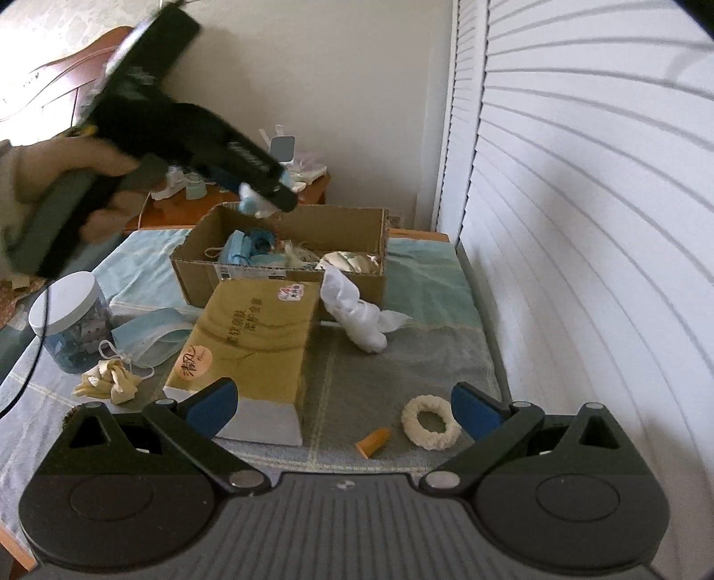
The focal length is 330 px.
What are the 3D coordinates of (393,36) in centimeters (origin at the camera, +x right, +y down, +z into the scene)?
(13.2, -74.6, 68.7)

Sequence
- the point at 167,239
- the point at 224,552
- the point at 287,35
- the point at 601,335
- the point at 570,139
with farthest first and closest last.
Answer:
the point at 287,35
the point at 167,239
the point at 570,139
the point at 601,335
the point at 224,552

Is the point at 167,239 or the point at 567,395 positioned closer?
the point at 567,395

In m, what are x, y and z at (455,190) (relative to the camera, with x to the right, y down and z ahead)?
(0.256, -0.270, 0.709)

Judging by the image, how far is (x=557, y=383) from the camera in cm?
19.7

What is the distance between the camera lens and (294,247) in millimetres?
415

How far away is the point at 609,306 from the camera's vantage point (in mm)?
146

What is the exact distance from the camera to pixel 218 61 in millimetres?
753

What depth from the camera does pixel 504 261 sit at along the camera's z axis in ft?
1.065

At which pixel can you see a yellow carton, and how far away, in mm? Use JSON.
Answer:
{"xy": [255, 348], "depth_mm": 227}

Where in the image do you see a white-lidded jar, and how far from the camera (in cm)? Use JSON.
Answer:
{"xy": [69, 321], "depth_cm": 24.4}

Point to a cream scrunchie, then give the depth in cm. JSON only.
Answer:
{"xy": [431, 422], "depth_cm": 23.9}

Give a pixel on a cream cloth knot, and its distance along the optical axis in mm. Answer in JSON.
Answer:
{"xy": [110, 382], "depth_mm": 240}

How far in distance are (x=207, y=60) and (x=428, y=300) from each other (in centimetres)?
98.6

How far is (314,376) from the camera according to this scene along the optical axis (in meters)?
0.282

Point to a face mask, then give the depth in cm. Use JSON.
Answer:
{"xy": [147, 339], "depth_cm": 26.9}

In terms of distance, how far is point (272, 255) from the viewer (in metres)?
0.400

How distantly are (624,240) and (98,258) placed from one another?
3.003 ft

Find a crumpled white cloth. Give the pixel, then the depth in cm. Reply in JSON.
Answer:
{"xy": [357, 317], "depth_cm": 28.0}

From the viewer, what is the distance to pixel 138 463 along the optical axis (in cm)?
5.3

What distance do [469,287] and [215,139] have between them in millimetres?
351

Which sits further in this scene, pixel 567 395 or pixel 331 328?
pixel 331 328

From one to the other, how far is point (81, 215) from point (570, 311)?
309mm
